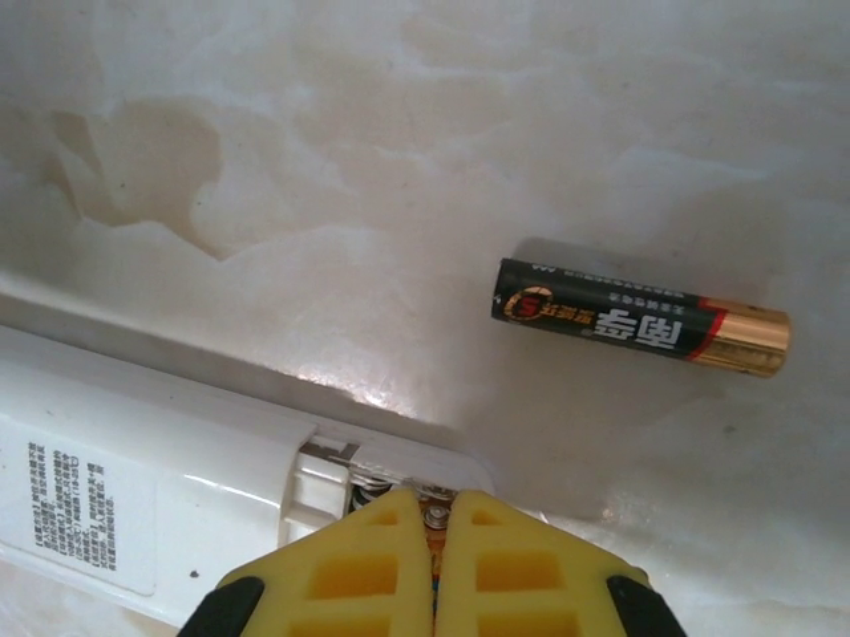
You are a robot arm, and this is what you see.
On a slide of this picture viewed from its reverse side, which way from the loose battery seen at [644, 316] is the remote seen at [133, 485], left or right?
Answer: right
If the loose battery seen at [644, 316] were slid straight up to the top edge of the photo, would it still be in the left half?
Answer: no
